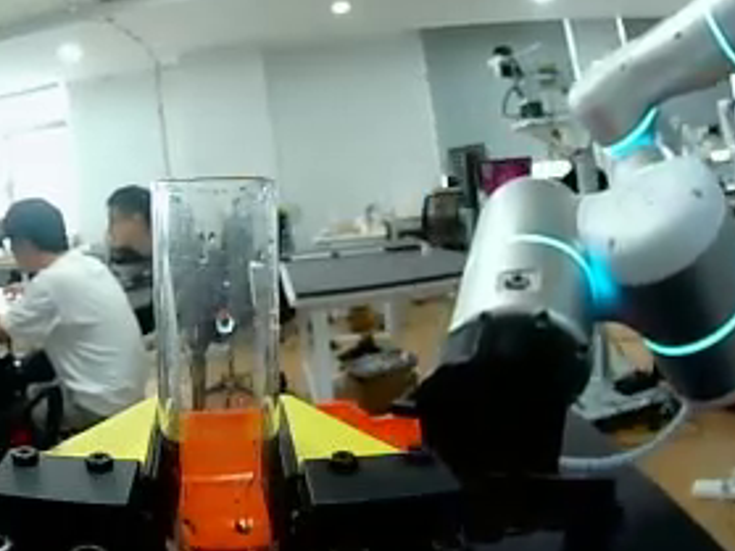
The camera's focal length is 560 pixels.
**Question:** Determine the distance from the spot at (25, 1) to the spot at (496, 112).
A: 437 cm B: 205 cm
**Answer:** A

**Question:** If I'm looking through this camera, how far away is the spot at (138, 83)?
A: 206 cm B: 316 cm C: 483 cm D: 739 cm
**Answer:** C

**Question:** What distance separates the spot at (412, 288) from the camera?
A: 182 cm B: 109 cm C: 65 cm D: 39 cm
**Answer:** A

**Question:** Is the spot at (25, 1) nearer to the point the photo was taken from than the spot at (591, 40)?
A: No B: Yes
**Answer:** B

